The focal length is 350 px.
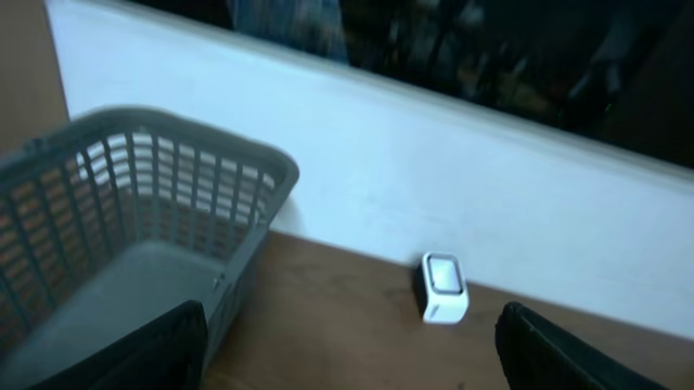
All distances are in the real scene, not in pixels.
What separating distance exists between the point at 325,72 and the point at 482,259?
0.530 meters

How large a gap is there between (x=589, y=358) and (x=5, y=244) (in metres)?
0.544

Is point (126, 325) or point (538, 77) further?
point (538, 77)

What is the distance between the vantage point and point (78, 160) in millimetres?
479

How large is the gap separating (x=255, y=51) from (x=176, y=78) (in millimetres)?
160

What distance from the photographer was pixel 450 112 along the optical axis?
0.622 m

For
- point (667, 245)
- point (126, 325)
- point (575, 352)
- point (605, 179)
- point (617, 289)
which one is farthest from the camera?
point (617, 289)

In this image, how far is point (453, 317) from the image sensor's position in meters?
0.700

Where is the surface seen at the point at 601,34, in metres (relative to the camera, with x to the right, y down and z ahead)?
(0.395, -0.254, 0.548)

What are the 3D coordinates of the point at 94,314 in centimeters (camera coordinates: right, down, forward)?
(-37.7, 17.6, 51.5)

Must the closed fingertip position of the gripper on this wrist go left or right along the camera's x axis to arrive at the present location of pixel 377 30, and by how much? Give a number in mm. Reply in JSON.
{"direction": "right", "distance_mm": 47}

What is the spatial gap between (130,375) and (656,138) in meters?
0.826

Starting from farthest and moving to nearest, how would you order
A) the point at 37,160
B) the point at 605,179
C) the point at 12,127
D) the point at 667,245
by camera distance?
the point at 667,245 → the point at 605,179 → the point at 12,127 → the point at 37,160

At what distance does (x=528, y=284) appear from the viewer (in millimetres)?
829

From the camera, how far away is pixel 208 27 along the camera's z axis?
0.604m

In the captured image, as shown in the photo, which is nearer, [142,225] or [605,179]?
[142,225]

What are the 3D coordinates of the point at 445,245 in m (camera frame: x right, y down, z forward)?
(0.212, 0.111, 0.786)

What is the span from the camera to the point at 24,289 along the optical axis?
43.1 cm

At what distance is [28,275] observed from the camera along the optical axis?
17.00 inches

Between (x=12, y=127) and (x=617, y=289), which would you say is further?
(x=617, y=289)

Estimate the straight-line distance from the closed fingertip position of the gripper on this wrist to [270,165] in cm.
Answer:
44.9

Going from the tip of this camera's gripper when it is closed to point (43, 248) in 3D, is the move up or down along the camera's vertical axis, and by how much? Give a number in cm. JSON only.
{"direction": "down", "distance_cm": 3.4}

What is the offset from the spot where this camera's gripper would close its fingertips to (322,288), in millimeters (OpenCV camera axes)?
(-54, 152, 608)

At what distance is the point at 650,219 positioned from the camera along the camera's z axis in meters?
0.703

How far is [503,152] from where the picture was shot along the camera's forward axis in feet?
2.141

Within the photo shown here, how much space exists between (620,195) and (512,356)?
766mm

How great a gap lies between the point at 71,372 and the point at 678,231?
97.1 cm
